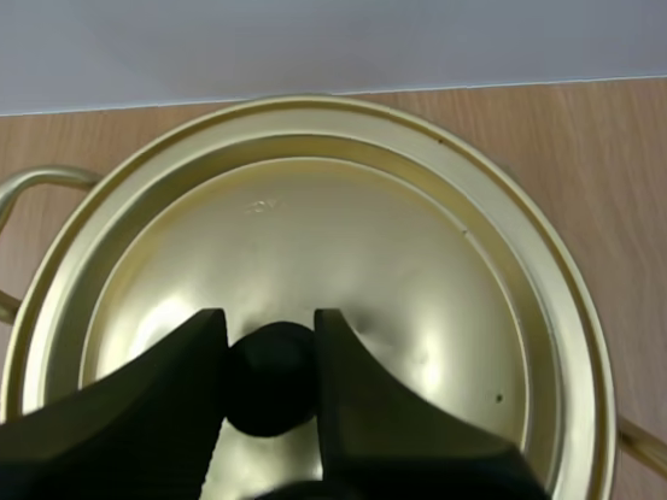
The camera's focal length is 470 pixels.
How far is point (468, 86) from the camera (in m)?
0.226
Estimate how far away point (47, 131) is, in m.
0.252
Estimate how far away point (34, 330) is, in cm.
14.2
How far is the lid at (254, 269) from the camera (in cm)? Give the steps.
Real span ≈ 16.1 cm
Edge pixels: (56, 241), (596, 319)
Span in the image = √((596 - 56)² + (319 - 241)²) = 546 px
Depth = focal length × real span / span in the image = 470 × 16.1 / 546 = 13.9 cm
